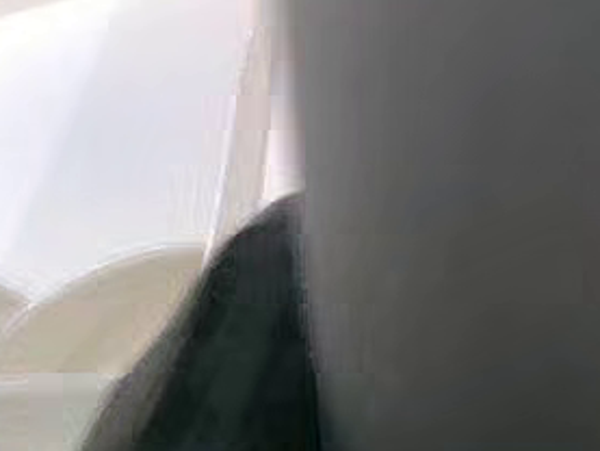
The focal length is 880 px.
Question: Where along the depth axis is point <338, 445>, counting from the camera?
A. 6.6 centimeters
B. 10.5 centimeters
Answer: A. 6.6 centimeters

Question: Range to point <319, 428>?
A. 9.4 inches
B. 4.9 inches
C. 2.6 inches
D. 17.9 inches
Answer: C. 2.6 inches

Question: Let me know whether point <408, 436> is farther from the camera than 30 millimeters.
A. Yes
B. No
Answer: A. Yes

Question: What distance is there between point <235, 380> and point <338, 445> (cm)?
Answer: 1.0 centimeters

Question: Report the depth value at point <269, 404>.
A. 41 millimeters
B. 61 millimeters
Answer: B. 61 millimeters

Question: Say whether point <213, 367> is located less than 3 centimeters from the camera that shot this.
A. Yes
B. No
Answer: B. No

